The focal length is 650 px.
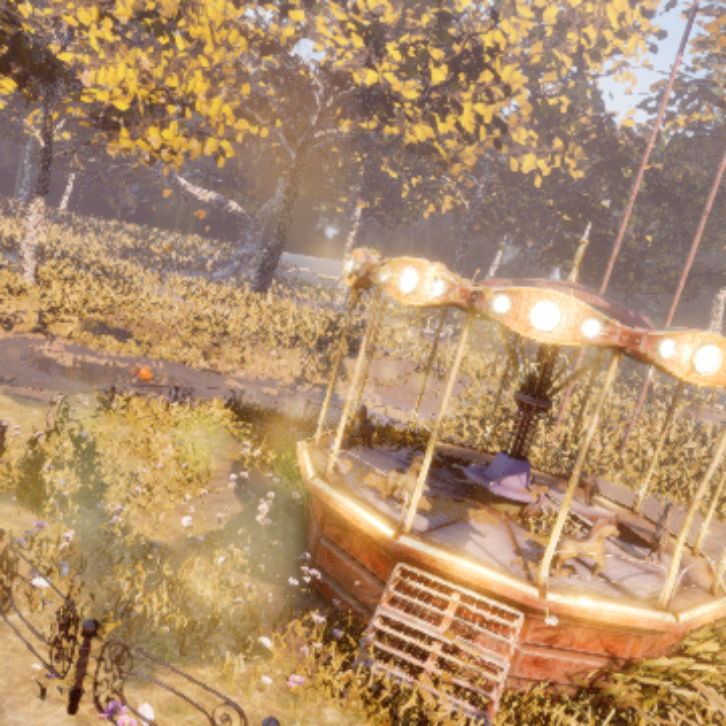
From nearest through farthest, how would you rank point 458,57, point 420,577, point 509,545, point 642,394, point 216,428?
point 420,577
point 509,545
point 216,428
point 642,394
point 458,57

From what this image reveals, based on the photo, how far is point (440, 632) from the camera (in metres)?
8.13

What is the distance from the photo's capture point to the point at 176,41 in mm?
23930

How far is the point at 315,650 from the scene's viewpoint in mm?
8695

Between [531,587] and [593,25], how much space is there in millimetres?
57694

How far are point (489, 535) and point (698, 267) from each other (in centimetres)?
4411

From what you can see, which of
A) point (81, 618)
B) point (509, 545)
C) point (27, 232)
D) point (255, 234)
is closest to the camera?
point (81, 618)

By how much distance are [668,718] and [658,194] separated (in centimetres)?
4321

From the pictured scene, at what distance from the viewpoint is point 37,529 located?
30.2 feet

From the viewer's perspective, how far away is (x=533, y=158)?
5615 cm

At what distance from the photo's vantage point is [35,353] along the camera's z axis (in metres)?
21.1

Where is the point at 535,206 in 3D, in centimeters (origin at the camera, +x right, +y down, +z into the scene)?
(1574, -1417, 6021)

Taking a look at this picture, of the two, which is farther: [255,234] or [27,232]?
[255,234]

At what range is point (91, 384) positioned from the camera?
19.4 metres

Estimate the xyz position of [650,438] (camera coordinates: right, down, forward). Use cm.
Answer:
(1090, 294, 2471)

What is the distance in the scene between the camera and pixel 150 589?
26.7ft

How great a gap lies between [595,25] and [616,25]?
2.38 m

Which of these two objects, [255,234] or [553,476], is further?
[255,234]

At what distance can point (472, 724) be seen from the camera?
24.5 ft

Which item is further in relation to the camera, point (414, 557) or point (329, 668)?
point (414, 557)

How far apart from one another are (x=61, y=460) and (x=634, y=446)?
17280mm

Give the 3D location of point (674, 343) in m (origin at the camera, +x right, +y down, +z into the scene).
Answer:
(3.77, -0.21, 7.94)

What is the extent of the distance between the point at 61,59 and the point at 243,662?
2351 centimetres
